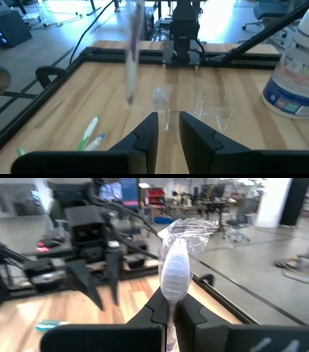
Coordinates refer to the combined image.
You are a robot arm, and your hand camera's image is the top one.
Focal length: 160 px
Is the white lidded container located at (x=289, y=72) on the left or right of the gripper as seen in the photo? Easy: right.
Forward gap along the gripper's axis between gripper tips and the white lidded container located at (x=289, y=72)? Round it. Estimated 20 centimetres.
